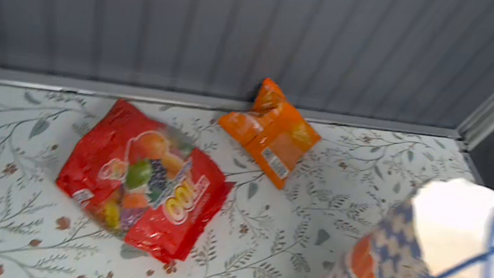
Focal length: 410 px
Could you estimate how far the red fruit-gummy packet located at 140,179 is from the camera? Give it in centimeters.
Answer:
46.2 cm
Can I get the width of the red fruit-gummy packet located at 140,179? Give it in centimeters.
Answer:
17.3 cm
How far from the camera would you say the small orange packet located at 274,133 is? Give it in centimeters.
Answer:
61.1 cm
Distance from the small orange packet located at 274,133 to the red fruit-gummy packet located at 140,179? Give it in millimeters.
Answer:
217 mm
